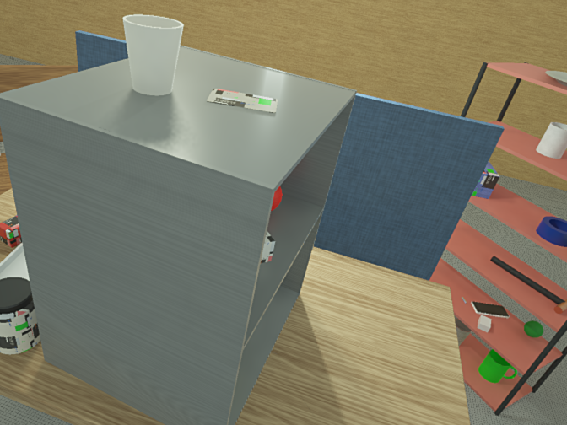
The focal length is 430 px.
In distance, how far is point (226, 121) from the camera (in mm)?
472

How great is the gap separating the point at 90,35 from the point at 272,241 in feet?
2.854

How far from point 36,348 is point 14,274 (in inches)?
7.54

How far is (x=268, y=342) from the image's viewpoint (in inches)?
30.02

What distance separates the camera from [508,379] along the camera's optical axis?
1.903 m

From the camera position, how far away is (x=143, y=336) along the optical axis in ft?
1.725

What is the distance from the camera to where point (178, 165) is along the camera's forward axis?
384 millimetres

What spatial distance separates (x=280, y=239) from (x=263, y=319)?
0.703 feet

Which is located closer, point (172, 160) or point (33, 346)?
point (172, 160)

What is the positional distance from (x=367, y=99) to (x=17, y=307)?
0.832 m

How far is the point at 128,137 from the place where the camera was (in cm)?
39.8

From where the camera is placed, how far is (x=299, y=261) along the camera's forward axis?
33.37 inches

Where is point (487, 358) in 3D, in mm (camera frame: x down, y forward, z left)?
(613, 1865, -848)

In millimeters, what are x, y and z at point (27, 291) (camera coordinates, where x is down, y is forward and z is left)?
(121, 624, 391)

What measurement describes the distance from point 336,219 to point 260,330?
505mm

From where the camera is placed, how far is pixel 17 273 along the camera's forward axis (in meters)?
0.782

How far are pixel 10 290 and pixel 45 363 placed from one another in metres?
0.128

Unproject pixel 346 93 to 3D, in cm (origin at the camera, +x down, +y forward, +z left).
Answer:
(-17.8, 64.5, -9.2)

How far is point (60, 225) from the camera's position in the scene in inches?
18.97
